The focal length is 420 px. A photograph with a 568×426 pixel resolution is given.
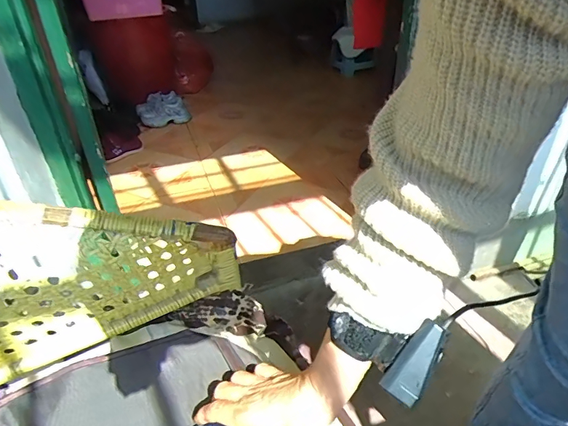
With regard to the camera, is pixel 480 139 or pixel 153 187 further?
pixel 153 187

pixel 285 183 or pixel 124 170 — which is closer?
pixel 285 183

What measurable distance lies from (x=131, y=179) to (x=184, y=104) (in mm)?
899

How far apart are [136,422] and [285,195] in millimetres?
1224

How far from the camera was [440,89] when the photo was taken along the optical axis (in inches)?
9.44

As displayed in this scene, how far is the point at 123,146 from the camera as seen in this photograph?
2137 mm

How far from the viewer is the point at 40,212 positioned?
452 mm

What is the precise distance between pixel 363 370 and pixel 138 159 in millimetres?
1929

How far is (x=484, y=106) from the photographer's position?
0.757 ft

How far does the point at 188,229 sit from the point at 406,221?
0.278 metres

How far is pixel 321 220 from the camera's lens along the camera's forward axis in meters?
1.541

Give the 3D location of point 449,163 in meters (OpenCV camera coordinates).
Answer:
(0.107, -0.032, 0.270)

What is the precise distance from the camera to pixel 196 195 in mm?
1705

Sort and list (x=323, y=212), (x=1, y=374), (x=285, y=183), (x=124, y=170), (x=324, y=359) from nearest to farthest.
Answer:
1. (x=324, y=359)
2. (x=1, y=374)
3. (x=323, y=212)
4. (x=285, y=183)
5. (x=124, y=170)

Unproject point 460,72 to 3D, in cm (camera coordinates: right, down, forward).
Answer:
(9.5, -7.6, 22.4)

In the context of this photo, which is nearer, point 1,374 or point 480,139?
point 480,139

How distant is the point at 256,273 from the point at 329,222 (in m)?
0.418

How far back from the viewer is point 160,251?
49.0cm

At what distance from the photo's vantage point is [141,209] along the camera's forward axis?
1657 millimetres

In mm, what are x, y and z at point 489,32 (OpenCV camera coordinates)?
(98, -86, 198)

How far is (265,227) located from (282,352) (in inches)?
38.92

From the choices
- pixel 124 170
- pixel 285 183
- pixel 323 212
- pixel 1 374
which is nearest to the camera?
pixel 1 374

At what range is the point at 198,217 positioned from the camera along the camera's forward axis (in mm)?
1552
